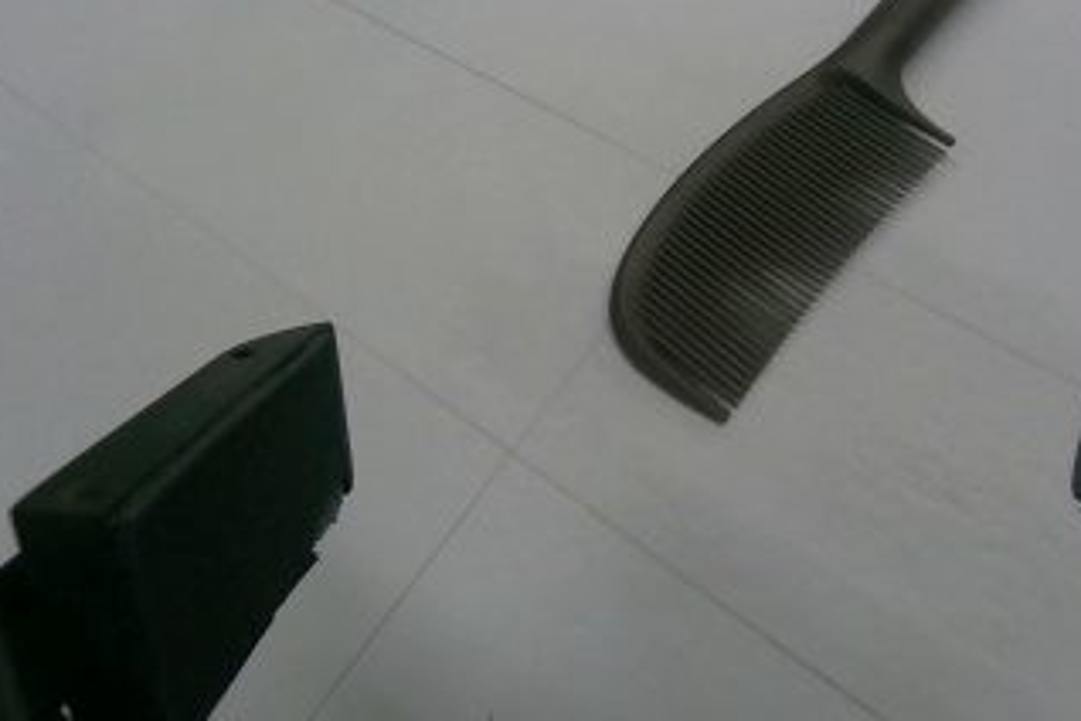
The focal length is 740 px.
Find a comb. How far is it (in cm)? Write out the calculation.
Pixel: (783, 226)
Edges: (779, 91), (905, 195)
Size in pixels = sqrt((905 - 779)**2 + (195 - 91)**2) = 163 px
Actual size ~ 4.8 cm
Depth = focal length * actual size / size in pixels = 740 * 4.8 / 163 = 21.8 cm
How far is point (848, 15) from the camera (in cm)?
24.0
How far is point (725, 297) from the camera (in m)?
0.200
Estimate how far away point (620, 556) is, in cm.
17.8
